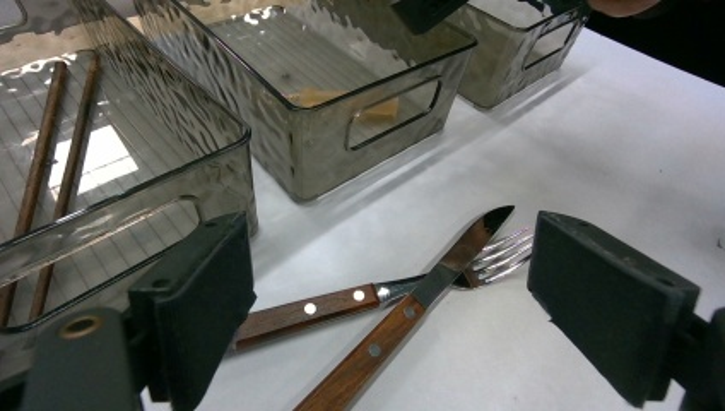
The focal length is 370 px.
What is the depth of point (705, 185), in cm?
30.5
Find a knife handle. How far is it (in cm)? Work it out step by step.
Location: (335, 391)
Edge pixels: (352, 351), (375, 374)
Apparent span = √((375 − 352)² + (374 − 351)²) = 33 px
Actual span ≈ 1.5 cm
Depth = focal length × actual span ÷ apparent span = 370 × 1.5 ÷ 33 = 16.8 cm
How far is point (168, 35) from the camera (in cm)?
28.4
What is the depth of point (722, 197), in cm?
29.7
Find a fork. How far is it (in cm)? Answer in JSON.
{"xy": [272, 322], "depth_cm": 18.3}
